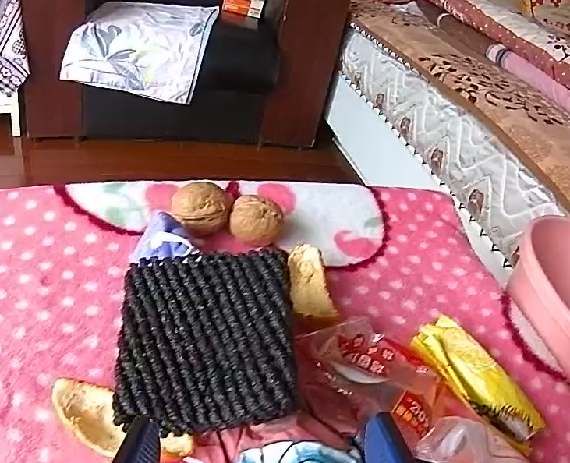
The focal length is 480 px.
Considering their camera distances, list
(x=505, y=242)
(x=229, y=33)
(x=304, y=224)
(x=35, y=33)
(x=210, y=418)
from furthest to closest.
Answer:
(x=229, y=33)
(x=35, y=33)
(x=505, y=242)
(x=304, y=224)
(x=210, y=418)

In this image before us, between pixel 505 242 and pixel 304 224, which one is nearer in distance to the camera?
pixel 304 224

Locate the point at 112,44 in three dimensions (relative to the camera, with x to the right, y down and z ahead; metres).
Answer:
(-0.449, -0.517, 1.166)

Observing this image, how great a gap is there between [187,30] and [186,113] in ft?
0.836

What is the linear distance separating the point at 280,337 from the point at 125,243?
14.7 cm

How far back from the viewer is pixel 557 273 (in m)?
0.426

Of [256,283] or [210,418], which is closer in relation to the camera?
[210,418]

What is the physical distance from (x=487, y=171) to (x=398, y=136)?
343 millimetres

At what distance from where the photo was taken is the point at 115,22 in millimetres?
1190

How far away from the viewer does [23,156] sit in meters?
1.273

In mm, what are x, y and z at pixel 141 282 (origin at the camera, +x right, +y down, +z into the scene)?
(-70, 24, 227)

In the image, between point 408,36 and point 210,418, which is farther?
point 408,36

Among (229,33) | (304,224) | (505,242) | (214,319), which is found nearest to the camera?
(214,319)

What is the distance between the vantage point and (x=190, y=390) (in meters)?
0.180

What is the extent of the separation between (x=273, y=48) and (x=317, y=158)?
38.3cm

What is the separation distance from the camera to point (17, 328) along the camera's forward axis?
0.225 metres

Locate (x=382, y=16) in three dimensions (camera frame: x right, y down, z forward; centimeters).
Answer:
(28.6, -64.1, 130.3)

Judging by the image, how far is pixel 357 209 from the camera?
14.64 inches

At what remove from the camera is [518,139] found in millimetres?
717

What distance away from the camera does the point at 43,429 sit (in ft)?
0.607

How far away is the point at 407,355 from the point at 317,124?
1.319 meters

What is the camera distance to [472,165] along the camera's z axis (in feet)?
2.741

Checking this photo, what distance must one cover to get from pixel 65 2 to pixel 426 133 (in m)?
0.970
